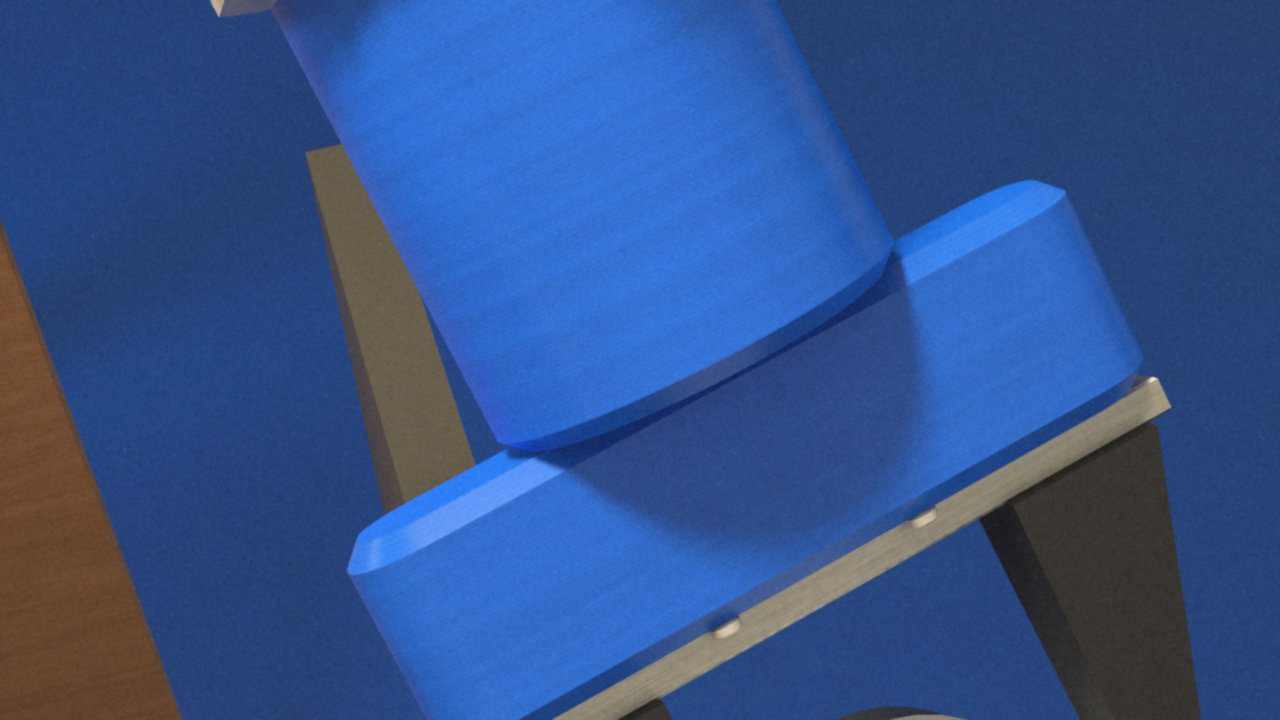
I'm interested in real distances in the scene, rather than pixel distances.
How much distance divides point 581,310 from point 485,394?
0.026m

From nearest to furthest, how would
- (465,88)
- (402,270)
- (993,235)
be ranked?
1. (465,88)
2. (993,235)
3. (402,270)

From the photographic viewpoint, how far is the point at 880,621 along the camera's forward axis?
5.846 feet

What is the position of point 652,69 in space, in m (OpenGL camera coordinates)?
(0.002, 0.039, -0.260)

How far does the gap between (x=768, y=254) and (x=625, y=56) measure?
0.108 ft

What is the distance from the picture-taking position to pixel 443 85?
26.1cm

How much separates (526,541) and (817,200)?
0.208ft

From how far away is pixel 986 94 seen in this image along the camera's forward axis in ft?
7.686

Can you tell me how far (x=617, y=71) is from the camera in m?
0.259

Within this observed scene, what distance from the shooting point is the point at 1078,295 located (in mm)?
294

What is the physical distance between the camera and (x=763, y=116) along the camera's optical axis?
0.880 feet

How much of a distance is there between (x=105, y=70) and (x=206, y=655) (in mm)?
974

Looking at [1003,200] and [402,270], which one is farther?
[402,270]

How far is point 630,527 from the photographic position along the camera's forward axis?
282mm

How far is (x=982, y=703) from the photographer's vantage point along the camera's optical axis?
1.711 meters

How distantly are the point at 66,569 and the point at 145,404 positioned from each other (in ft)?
3.141

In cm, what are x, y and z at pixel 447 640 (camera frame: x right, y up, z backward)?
(-2.7, -4.0, -27.9)

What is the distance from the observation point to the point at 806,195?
270 millimetres

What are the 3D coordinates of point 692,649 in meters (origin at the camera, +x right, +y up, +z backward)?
(0.008, -0.043, -0.291)

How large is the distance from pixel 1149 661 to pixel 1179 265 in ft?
6.155

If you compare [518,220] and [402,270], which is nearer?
[518,220]

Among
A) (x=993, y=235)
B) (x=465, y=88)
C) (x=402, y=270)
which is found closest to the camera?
(x=465, y=88)
